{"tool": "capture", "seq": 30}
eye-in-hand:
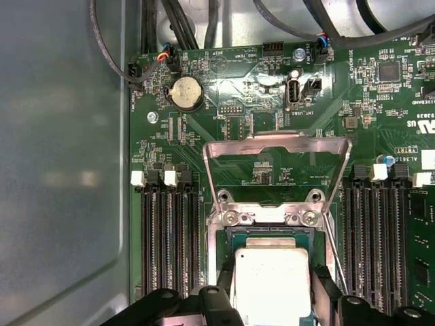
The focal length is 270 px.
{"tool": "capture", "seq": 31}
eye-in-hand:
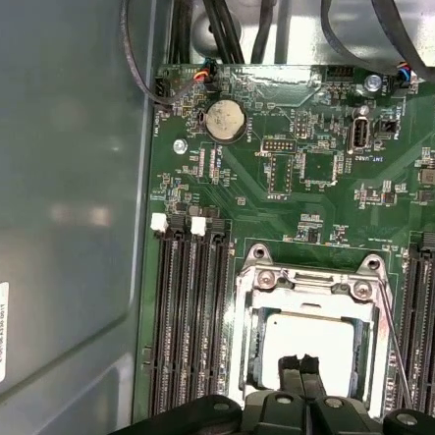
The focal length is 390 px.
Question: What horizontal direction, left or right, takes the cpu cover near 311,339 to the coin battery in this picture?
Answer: left

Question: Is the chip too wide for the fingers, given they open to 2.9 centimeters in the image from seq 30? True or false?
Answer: false

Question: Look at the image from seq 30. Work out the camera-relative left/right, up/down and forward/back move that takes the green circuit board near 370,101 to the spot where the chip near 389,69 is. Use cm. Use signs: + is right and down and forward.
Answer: (1.0, -1.9, -0.1)

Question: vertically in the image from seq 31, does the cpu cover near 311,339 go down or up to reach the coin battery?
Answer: up

